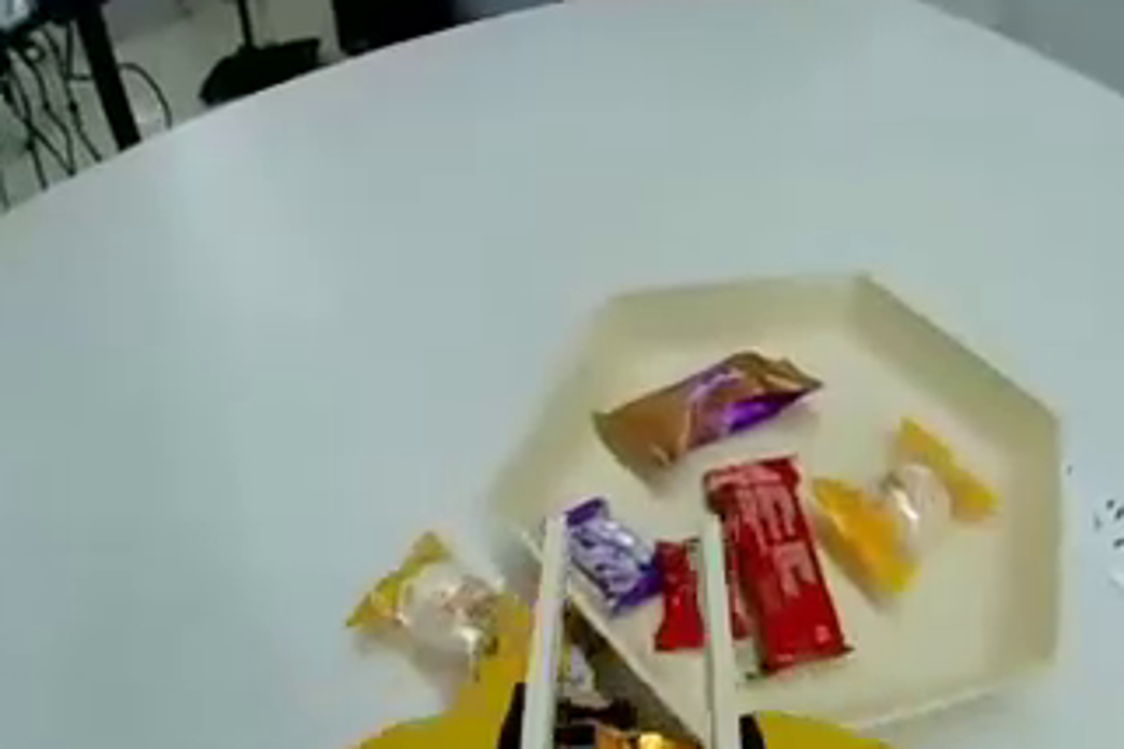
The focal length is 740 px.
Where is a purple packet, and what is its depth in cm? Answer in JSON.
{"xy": [614, 554], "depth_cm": 24.8}
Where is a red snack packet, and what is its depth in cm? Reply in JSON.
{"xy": [754, 495], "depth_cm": 25.9}
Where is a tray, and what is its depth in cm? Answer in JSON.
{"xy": [971, 624], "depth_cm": 23.2}
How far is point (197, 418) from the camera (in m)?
0.306
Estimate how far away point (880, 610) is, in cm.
24.0
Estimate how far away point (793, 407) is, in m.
0.304
